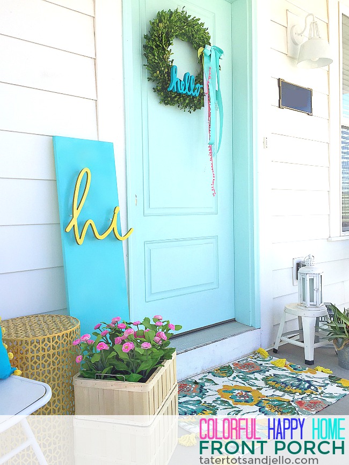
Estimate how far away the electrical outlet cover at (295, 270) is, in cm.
321.0
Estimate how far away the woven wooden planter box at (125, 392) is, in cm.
156.1
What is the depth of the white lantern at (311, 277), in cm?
276.0
